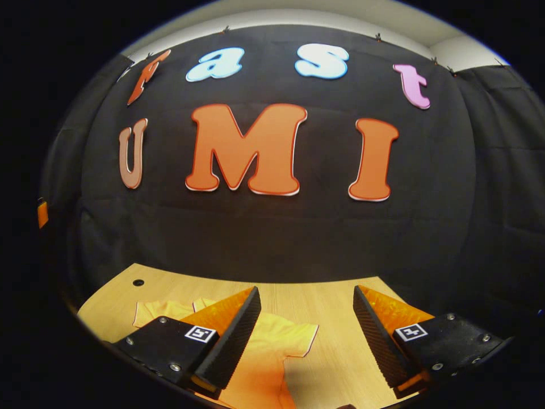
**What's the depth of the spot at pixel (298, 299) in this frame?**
529 mm.

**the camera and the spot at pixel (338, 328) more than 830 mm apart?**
No.

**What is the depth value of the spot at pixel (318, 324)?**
395 mm.

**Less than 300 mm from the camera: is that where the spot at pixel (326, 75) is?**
No.

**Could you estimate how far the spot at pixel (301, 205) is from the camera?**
545 mm.

